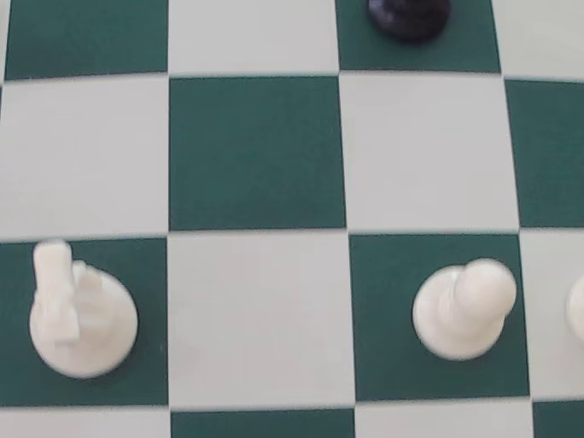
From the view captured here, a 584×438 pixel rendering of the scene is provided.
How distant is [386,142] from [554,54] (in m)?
0.05

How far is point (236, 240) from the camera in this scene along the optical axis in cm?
21.9

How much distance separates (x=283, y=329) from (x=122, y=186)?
45 mm

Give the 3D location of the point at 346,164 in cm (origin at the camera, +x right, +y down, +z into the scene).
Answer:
(1.1, -1.2, 22.4)

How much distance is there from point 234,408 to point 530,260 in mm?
70

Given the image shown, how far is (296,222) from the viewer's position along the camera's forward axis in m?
0.22

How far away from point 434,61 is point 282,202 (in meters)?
0.05

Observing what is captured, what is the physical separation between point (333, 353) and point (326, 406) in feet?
0.04

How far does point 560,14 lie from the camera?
0.23 meters

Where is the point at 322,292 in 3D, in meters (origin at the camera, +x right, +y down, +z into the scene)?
(0.006, 0.015, 0.218)

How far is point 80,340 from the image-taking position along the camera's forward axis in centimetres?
19.9

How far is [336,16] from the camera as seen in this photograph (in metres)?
0.23

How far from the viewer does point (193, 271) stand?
0.713 ft

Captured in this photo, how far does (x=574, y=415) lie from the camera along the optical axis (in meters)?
0.22

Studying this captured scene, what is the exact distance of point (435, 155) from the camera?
0.23 m

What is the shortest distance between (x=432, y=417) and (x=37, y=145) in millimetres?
102

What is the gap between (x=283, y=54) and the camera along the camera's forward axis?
229 millimetres

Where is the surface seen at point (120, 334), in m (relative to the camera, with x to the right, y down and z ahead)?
(-0.034, 0.023, 0.207)
